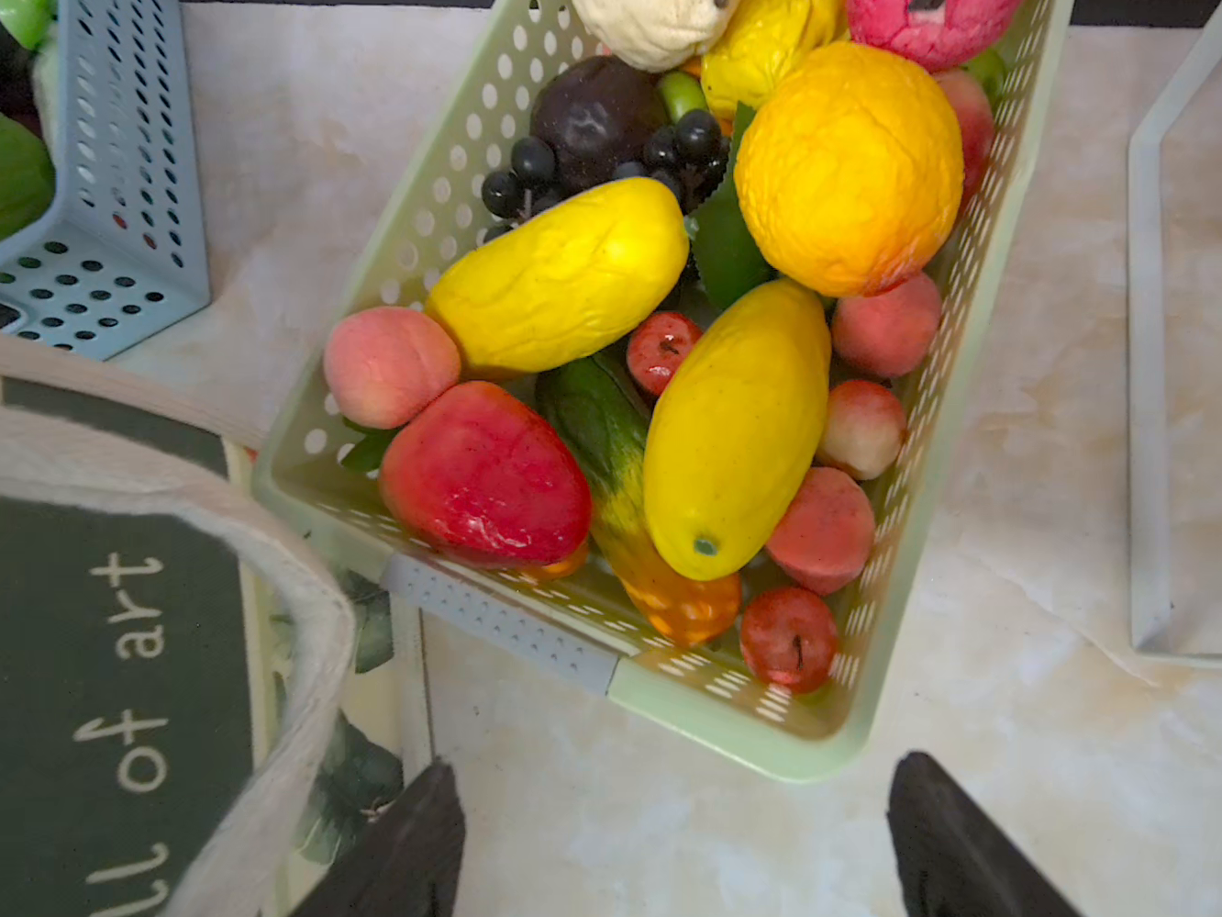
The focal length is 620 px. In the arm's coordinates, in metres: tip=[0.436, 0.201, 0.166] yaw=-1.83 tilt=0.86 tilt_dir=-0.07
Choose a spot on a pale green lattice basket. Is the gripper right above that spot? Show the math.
Pale green lattice basket: pixel (735, 726)
Spot straight below the gripper: (725, 754)
Gap right in the image ≈ 0.002 m
Gap up in the image ≈ 0.007 m
Image right, in the arm's axes = (cos(yaw), sin(yaw)) = (cos(-1.83), sin(-1.83)) = (-0.256, -0.967)
Image up, in the arm's axes = (-sin(yaw), cos(yaw)) = (0.967, -0.256)
Move = gap right × image right + gap up × image up = 0.002 × (-0.256, -0.967) + 0.007 × (0.967, -0.256) = (0.006, -0.004) m
New position = tip + move = (0.436, 0.201) + (0.006, -0.004) = (0.442, 0.197) m
Distance to move = √(0.006² + (-0.004)²) = 0.007 m
Lined up (within 0.02 m)? 0.007 < 0.02, so yes
